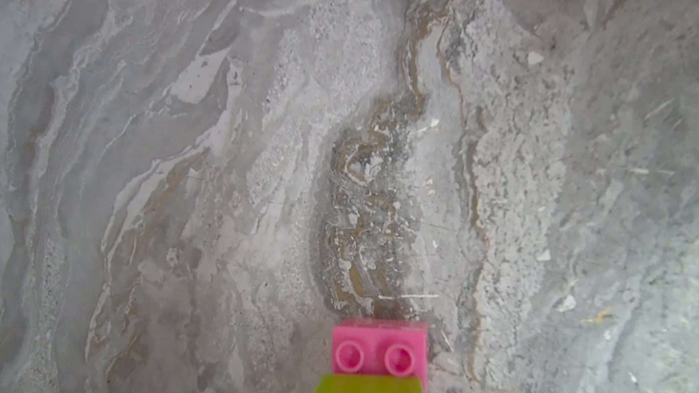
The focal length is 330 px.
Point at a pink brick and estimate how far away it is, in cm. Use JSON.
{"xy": [376, 347], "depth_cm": 10.4}
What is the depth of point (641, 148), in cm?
12.7
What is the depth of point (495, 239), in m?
0.137
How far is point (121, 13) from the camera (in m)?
0.183
